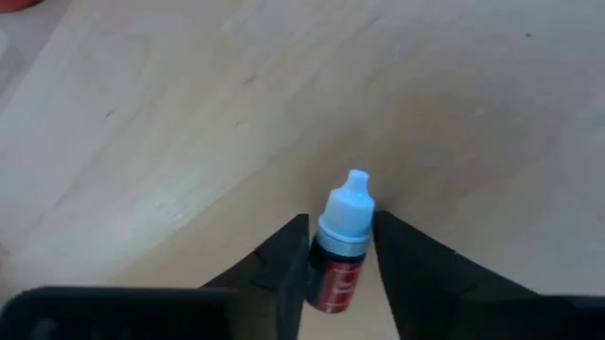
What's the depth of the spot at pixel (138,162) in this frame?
13.6cm
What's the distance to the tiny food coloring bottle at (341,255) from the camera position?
9.7cm
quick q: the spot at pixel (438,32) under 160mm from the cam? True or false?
true
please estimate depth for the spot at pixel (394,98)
10.0cm
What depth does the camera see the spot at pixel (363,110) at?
10.4cm
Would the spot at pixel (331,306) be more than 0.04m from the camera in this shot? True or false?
true
